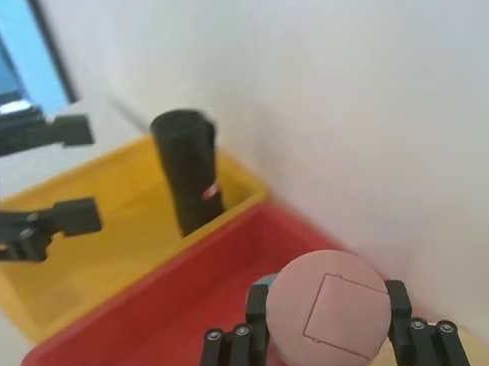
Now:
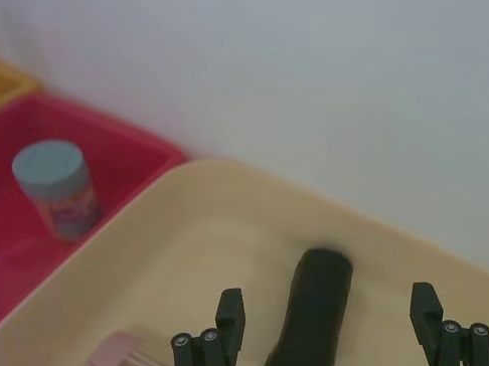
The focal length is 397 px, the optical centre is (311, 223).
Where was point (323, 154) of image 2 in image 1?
out of view
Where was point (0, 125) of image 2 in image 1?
[232, 235]
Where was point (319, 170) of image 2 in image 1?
out of view
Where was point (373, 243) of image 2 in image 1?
out of view
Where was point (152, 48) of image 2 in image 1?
[403, 200]
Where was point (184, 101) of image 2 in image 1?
[421, 253]
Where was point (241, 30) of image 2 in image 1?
out of view
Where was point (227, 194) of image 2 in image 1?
hidden
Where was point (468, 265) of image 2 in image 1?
out of view
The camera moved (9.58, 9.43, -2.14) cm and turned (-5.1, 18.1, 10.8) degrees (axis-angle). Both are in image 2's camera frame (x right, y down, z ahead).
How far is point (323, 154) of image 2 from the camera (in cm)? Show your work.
In image 1: out of view, so can't triangulate
Estimated depth ≈ 31.4 cm
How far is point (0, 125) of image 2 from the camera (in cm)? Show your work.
In image 1: (232, 235)
Lens distortion: too large to triangulate
Estimated depth ≈ 35.5 cm
